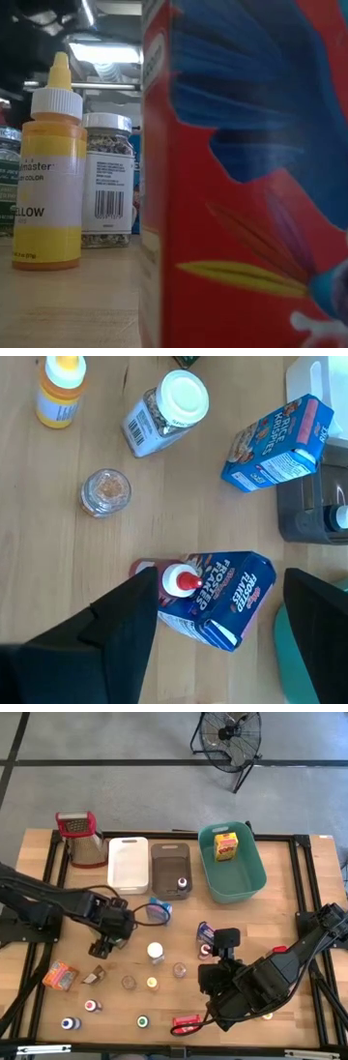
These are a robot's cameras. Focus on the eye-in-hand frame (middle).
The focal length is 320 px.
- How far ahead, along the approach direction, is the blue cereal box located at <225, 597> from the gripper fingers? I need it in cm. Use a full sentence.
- Moving straight along its axis, the tool tip reaches the level of the blue cereal box located at <225, 597> after 11.8 centimetres.
